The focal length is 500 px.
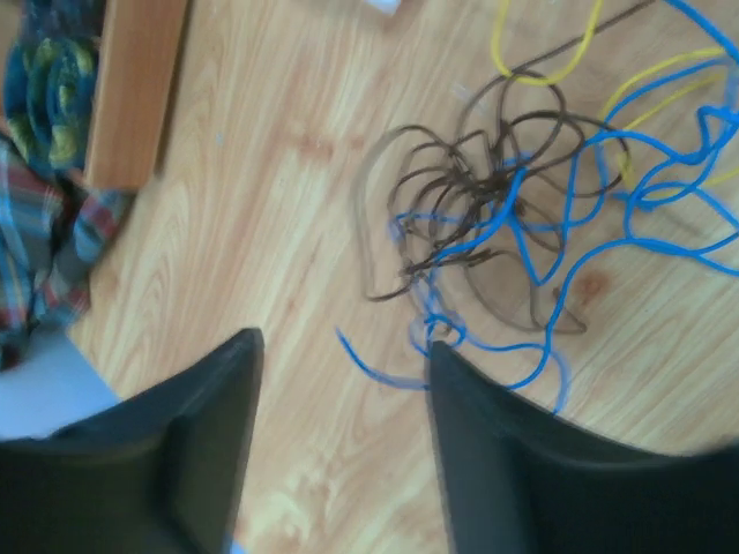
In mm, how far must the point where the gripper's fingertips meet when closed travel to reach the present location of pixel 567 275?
132

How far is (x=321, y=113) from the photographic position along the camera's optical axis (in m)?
0.287

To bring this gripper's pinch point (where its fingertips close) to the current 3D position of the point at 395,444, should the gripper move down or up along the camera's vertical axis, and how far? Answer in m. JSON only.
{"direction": "down", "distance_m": 0.082}

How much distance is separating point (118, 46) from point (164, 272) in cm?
17.0

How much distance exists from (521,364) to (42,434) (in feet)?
1.461

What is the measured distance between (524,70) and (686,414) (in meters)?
0.166

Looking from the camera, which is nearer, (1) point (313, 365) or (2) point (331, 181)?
(2) point (331, 181)

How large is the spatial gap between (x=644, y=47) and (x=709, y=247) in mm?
83

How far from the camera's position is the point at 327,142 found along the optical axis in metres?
0.288

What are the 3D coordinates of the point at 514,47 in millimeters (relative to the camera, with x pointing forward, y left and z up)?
(227, -65, 103)

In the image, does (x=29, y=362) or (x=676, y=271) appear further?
(x=29, y=362)

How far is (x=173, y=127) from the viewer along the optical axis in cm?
35.5

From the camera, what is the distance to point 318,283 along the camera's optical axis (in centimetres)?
31.2

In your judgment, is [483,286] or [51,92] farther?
[51,92]

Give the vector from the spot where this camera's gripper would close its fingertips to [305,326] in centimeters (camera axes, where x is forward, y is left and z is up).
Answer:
(17.5, 3.4, -1.2)

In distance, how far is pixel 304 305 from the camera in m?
0.321

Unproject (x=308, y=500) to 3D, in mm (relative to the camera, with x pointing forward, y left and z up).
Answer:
(355, 44, -161)

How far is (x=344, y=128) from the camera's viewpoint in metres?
0.281

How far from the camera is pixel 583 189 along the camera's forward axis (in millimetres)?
223

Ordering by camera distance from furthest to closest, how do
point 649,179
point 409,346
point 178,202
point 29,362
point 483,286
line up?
point 29,362 > point 178,202 > point 409,346 > point 483,286 > point 649,179

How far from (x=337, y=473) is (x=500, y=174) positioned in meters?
0.220

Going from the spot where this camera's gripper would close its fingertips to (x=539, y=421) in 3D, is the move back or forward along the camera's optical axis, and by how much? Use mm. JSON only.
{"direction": "back", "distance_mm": 62}

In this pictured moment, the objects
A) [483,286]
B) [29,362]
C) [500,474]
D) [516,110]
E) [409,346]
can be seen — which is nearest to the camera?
[500,474]

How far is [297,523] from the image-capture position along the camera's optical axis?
366 millimetres

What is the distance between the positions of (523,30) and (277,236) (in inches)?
7.14

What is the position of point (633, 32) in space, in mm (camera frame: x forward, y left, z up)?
(203, -105, 97)

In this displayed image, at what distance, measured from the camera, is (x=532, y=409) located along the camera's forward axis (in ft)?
0.309
